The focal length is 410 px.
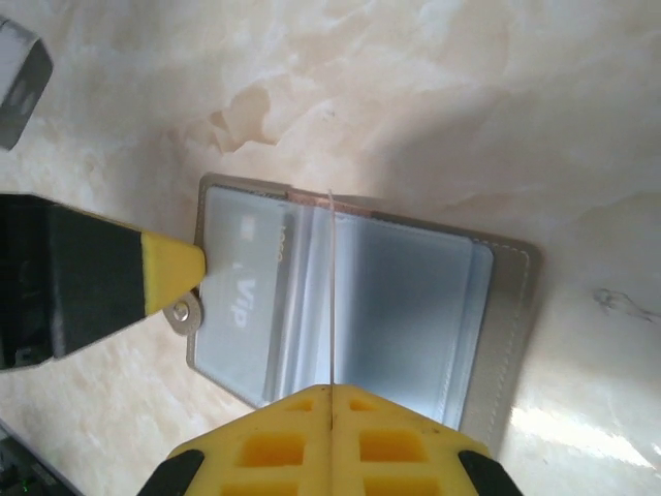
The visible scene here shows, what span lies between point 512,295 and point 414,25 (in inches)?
3.69

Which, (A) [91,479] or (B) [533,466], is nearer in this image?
(B) [533,466]

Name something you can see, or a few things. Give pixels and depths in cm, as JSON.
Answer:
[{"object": "credit card", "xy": [331, 280], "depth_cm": 14.6}, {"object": "vip card", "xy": [243, 300], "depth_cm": 18.4}]

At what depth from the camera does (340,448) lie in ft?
0.211

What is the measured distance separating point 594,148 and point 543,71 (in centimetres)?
2.6

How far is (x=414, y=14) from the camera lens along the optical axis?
0.442 ft

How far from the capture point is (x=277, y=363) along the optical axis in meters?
0.175

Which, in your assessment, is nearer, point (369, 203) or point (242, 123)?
point (369, 203)

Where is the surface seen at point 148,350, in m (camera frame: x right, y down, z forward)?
(-0.113, 0.061, 0.250)

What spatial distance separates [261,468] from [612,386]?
10.4 centimetres

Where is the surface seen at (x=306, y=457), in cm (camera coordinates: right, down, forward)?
(-0.4, 3.2, 6.3)

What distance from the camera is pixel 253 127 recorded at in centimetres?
18.2

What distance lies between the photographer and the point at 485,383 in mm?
125

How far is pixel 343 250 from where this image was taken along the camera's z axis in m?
0.150

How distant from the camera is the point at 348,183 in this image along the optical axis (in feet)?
0.513

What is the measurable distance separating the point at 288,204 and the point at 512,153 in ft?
0.275

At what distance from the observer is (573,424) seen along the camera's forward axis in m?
0.119

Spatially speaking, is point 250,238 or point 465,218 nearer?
point 465,218
